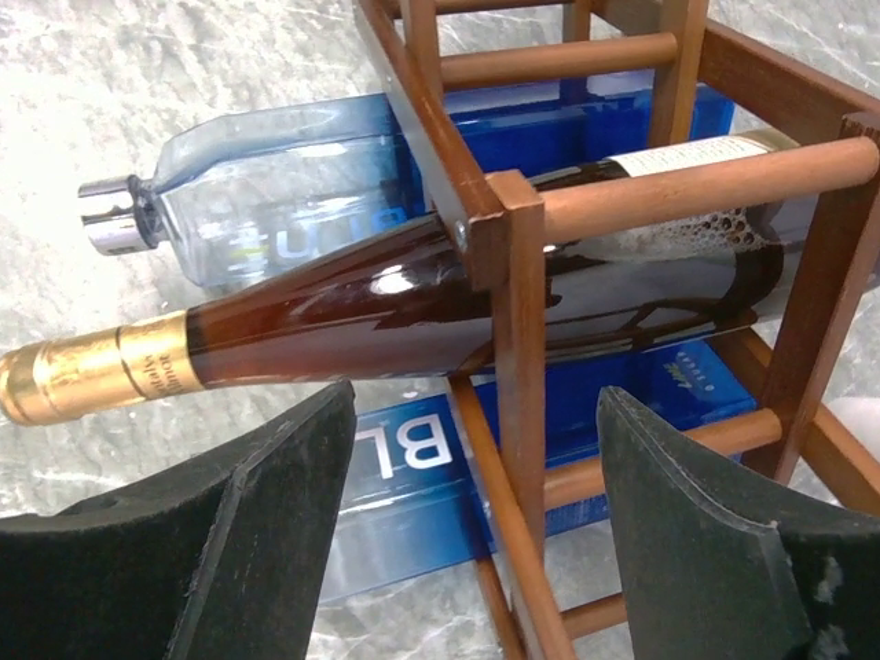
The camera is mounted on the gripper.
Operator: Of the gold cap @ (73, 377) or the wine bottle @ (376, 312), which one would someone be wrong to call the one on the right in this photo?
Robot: The gold cap.
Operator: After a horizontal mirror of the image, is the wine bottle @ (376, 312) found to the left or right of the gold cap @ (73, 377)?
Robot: Left.
